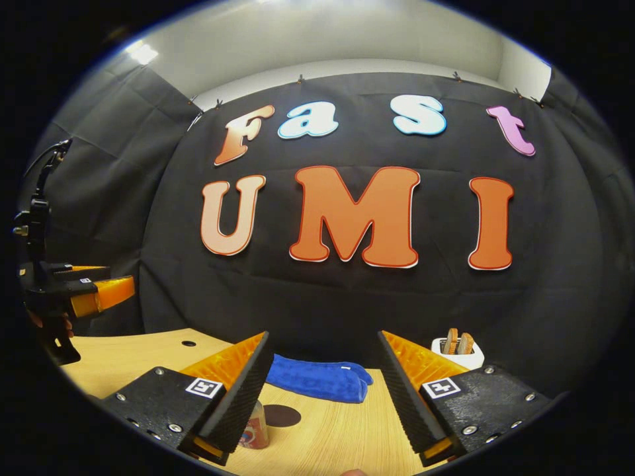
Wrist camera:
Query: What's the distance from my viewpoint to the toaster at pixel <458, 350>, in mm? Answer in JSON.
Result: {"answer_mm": 300}
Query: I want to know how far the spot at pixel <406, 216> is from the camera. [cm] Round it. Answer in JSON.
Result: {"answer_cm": 48}
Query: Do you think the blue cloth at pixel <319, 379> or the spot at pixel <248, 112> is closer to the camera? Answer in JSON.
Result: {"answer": "blue cloth at pixel <319, 379>"}
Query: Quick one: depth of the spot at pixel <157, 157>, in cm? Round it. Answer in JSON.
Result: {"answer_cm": 72}
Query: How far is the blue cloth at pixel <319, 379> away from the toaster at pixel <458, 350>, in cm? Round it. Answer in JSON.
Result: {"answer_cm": 32}
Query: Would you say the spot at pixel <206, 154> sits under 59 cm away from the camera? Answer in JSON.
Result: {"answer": false}
